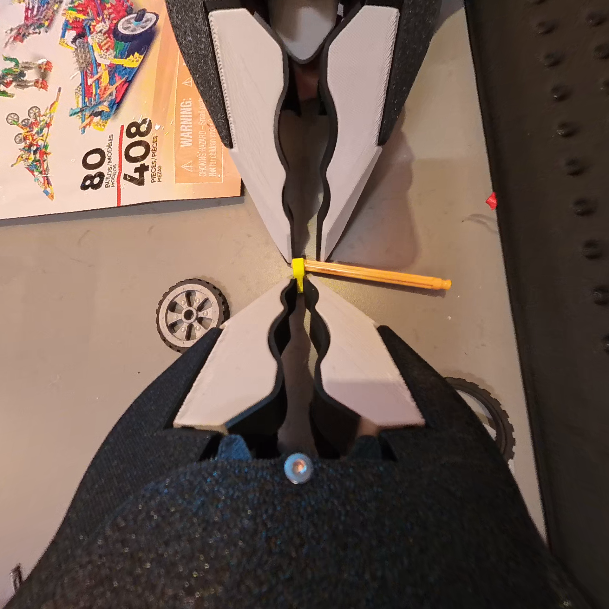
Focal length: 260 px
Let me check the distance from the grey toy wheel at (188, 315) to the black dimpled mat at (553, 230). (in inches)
7.9 inches.
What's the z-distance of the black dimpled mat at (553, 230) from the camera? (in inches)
4.9 inches.
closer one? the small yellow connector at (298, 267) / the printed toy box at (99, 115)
The small yellow connector.
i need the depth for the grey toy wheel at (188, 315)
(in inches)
6.2 inches.
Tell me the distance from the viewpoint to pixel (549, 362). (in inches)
4.7 inches.
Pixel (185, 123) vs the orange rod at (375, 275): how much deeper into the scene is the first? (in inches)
1.2 inches.
